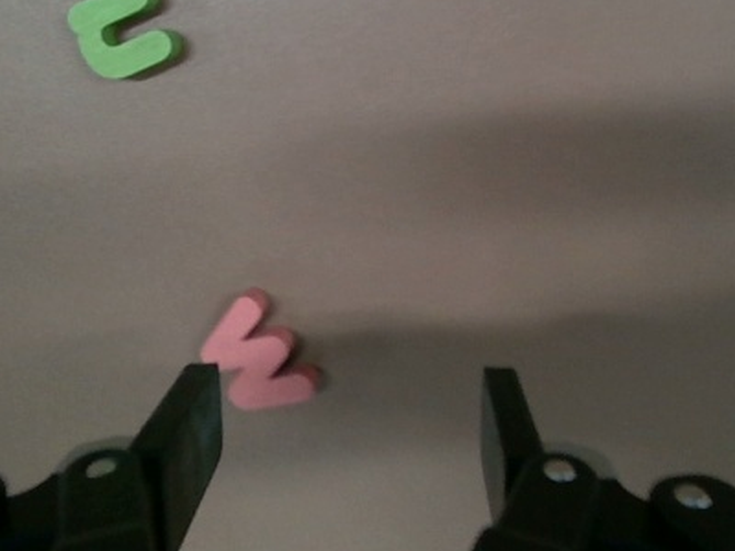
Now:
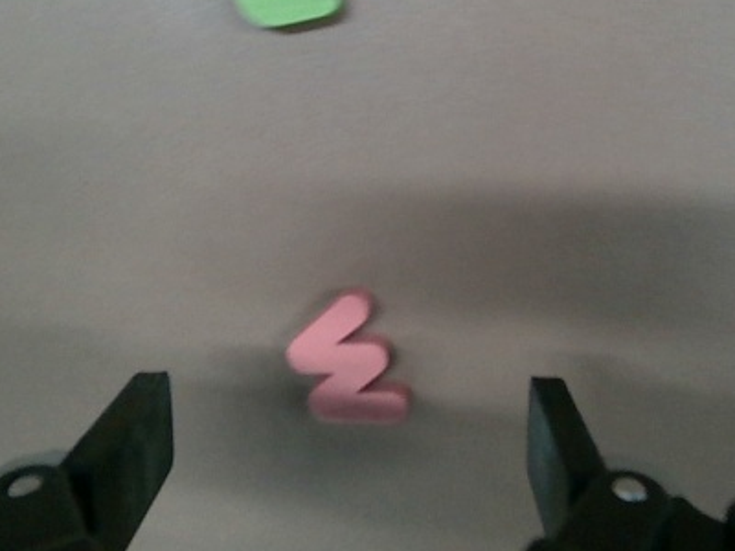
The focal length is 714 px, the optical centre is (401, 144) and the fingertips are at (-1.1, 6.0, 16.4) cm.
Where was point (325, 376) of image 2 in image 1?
[238, 370]
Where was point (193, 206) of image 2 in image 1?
[97, 243]
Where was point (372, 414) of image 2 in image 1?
[286, 395]
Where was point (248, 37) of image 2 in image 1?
[106, 89]
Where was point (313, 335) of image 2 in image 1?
[219, 337]
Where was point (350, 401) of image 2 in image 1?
[264, 388]
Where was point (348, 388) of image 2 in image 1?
[260, 377]
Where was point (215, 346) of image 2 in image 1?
[144, 358]
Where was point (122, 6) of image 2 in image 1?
out of view
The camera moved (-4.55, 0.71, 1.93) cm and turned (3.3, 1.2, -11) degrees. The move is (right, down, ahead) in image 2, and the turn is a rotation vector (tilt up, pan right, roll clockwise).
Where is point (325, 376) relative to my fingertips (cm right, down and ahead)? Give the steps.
Same point in image 1: (238, 370)
Lens distortion: small
Corrected for the turn = (238, 370) rotated by (-3.3, -1.2, 11) degrees = (174, 379)
Shift in x = 174 − 325 = -151 px
Pixels from centre = 174 − 401 = -227 px
Depth = (focal length × move right − pixels from centre × move ahead) ÷ shift = (714 × (-4.55) − (-227) × 1.93) ÷ (-151) = (-3248.7 − (-438.11)) ÷ (-151) = -2810.59 ÷ (-151) = 18.6 cm
Right of the camera = (x − centre x) × depth ÷ focal length = (325 − 401) × 18.6 ÷ 714 = -2.0 cm
Down from the camera = (y − centre y) × depth ÷ focal length = (376 − 144) × 18.6 ÷ 714 = 6.0 cm
From the fingertips = (right, down, depth) − fingertips = (-2.0, 6.0, 18.6) − (-1.1, 6.0, 16.4) = (-0.9, 0.0, 2.2) cm
Would closing now pinch that exact spot? no
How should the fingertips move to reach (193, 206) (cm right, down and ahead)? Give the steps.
Same point in image 1: (97, 243)
Lens distortion: small
Corrected for the turn = (97, 243) rotated by (-3.3, -1.2, 11) degrees = (59, 224)
Shift in x = 59 − 193 = -134 px
Pixels from centre = 59 − 401 = -342 px
Depth = (focal length × move right − pixels from centre × move ahead) ÷ shift = (714 × (-4.55) − (-342) × 1.93) ÷ (-134) = (-3248.7 − (-660.06)) ÷ (-134) = -2588.64 ÷ (-134) = 19.3 cm
Right of the camera = (x − centre x) × depth ÷ focal length = (193 − 401) × 19.3 ÷ 714 = -5.6 cm
Down from the camera = (y − centre y) × depth ÷ focal length = (206 − 144) × 19.3 ÷ 714 = 1.7 cm
From the fingertips = (right, down, depth) − fingertips = (-5.6, 1.7, 19.3) − (-1.1, 6.0, 16.4) = (-4.5, -4.3, 2.9) cm
Would closing now pinch that exact spot? no
